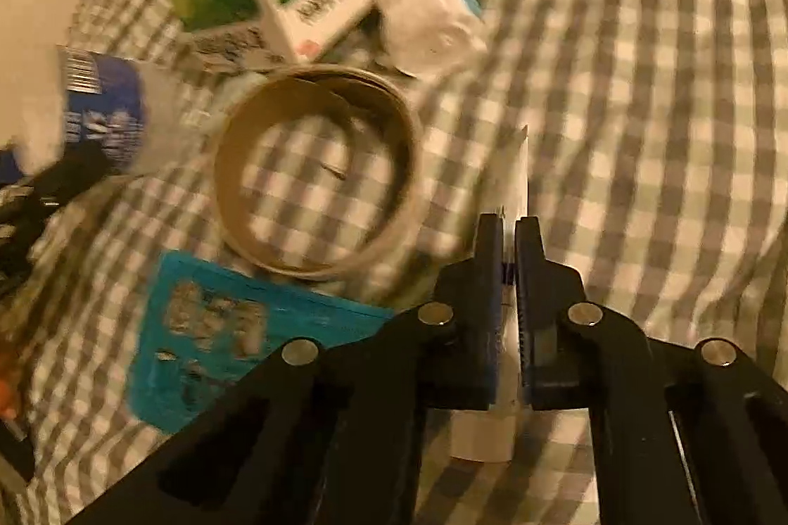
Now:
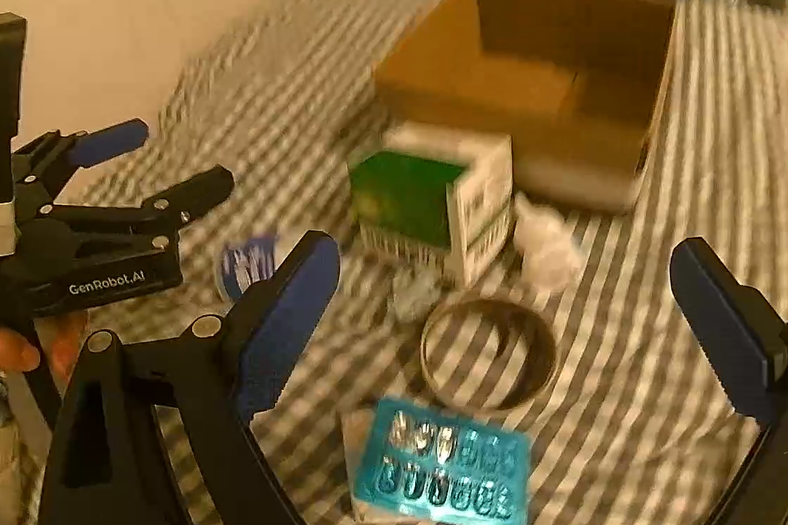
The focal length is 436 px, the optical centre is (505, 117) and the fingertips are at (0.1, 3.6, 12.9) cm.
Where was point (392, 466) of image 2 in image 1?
[172, 365]
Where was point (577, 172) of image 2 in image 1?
out of view
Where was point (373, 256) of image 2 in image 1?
[207, 72]
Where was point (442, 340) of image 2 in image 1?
[267, 162]
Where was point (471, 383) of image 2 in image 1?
[308, 225]
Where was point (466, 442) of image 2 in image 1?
[277, 323]
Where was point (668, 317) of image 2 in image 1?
[629, 88]
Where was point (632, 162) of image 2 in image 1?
out of view
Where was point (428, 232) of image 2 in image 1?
[235, 0]
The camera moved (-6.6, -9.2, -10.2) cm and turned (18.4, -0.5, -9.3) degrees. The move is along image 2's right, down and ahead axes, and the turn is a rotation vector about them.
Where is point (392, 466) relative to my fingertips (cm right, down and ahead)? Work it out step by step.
Same point in image 1: (172, 365)
Lens distortion: too large to triangulate
Depth by eye: about 17.0 cm
Right of the camera: about -6.0 cm
Down from the camera: about 18.6 cm
Offset = (right, down, depth) - fingertips = (-6.0, 18.6, 17.0) - (0.1, 3.6, 12.9) = (-6.1, 15.0, 4.1) cm
Between the fingers? no
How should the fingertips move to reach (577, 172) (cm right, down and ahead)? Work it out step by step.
Same point in image 1: out of view, so can't triangulate
Depth by eye: about 31.9 cm
Right of the camera: about 5.4 cm
Down from the camera: about 4.1 cm
Offset = (right, down, depth) - fingertips = (5.4, 4.1, 31.9) - (0.1, 3.6, 12.9) = (5.3, 0.5, 19.0) cm
Between the fingers? no
